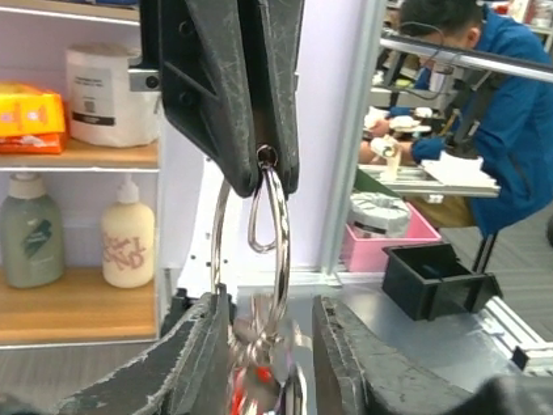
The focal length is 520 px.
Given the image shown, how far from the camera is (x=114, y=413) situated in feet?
0.202

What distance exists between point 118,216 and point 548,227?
10.539 ft

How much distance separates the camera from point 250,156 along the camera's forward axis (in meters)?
0.178

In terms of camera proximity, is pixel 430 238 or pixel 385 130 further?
pixel 385 130

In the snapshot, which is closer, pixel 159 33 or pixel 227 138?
pixel 227 138

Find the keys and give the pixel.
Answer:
(243, 405)

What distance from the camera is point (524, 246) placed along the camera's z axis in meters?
3.151

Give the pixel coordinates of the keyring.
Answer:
(285,241)

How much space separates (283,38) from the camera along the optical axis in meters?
0.191

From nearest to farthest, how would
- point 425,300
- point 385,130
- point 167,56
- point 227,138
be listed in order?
point 227,138 < point 167,56 < point 425,300 < point 385,130

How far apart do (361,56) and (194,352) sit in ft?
2.419

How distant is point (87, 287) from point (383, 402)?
2.548 feet

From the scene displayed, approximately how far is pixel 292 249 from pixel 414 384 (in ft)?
2.718

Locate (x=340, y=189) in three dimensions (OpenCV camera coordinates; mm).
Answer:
(106, -29, 856)

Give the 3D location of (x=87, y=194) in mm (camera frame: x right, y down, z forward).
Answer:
(-284, -19, 779)

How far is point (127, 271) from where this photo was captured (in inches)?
30.30

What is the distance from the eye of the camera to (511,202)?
1585mm

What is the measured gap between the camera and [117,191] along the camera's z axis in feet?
2.485

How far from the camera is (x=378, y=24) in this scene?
29.83 inches
